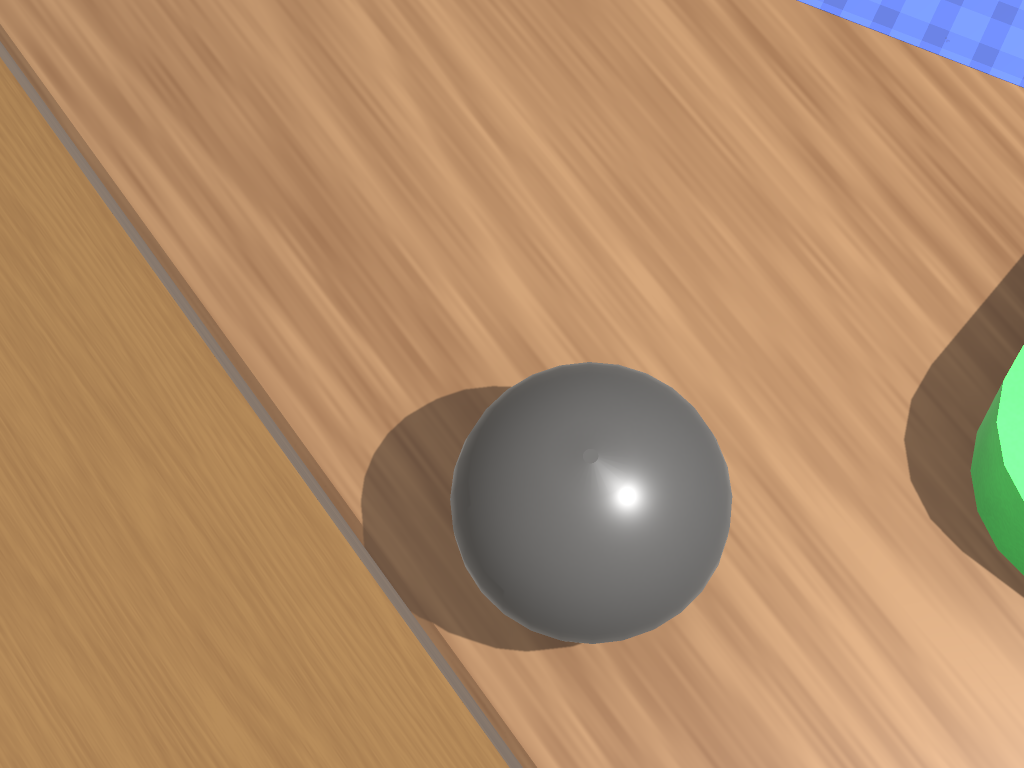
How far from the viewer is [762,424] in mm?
390

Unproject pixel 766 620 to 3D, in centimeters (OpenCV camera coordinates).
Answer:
(4.8, 4.4, 37.5)

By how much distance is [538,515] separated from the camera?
1.101 feet

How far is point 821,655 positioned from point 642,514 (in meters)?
0.059

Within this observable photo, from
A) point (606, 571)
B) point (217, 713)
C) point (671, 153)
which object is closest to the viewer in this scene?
point (606, 571)

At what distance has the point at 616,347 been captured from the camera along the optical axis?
397 mm

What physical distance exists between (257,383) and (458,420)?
41mm

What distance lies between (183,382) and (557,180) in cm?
73.3

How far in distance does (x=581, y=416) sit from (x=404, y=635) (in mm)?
734

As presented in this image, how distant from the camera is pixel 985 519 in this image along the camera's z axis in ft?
1.242

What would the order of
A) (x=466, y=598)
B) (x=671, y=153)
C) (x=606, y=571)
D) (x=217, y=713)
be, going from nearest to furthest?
(x=606, y=571)
(x=466, y=598)
(x=671, y=153)
(x=217, y=713)

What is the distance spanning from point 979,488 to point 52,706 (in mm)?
765

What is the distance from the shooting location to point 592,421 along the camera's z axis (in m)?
0.339

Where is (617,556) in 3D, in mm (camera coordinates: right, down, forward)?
(18, 29, 335)

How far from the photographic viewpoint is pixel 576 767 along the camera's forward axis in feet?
1.203

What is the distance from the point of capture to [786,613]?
0.376 m

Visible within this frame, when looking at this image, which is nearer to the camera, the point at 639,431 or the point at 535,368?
the point at 639,431

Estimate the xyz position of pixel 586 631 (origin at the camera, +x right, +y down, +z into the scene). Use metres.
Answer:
(0.013, 0.043, 0.346)

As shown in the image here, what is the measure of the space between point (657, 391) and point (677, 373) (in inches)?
1.83

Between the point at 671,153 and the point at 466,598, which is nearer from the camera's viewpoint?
the point at 466,598

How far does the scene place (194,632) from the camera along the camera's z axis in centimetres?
106.4

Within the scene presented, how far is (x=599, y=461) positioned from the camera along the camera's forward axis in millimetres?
335

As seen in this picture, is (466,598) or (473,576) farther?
(466,598)
